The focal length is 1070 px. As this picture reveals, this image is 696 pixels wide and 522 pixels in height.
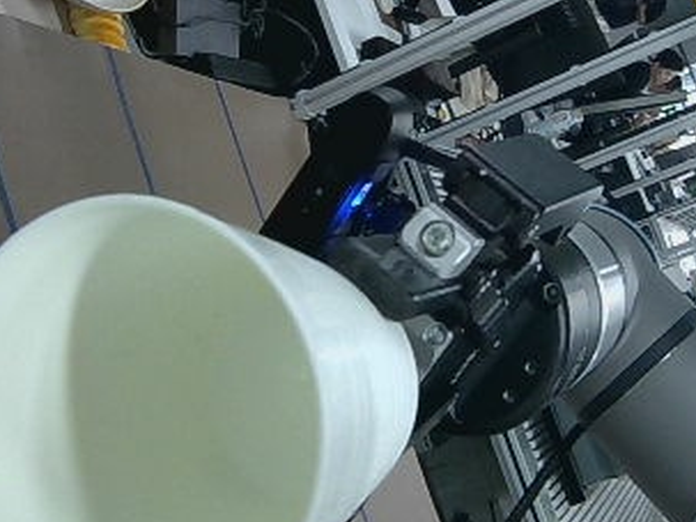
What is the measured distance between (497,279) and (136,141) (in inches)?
36.06

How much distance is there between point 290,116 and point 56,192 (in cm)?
63.3

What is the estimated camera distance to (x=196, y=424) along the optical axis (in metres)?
0.232

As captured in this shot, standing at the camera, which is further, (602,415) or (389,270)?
(602,415)

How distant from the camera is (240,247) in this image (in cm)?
19.2

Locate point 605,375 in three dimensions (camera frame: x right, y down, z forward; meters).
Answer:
(0.108, 0.048, 0.443)

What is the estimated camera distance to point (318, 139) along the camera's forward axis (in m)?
0.394

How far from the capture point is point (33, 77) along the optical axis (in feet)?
3.357

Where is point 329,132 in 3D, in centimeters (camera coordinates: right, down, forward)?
(-0.7, -4.7, 39.1)

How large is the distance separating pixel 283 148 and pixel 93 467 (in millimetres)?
1300

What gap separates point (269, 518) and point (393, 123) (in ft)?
0.626

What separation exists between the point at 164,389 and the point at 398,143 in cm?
17.4

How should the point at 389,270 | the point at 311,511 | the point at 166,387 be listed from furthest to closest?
1. the point at 389,270
2. the point at 166,387
3. the point at 311,511

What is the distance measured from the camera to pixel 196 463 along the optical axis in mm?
231

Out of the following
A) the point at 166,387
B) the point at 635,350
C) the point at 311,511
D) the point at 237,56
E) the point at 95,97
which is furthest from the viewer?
the point at 237,56

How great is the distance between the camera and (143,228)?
7.58 inches

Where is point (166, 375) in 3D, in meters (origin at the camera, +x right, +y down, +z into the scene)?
(-0.038, 0.024, 0.228)

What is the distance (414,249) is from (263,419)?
0.216 ft

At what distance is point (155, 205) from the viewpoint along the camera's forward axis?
18.3cm

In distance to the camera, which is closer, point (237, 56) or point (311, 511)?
point (311, 511)

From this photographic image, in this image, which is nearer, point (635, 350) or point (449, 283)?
point (449, 283)

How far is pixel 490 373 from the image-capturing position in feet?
1.135

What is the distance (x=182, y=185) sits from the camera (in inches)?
47.45
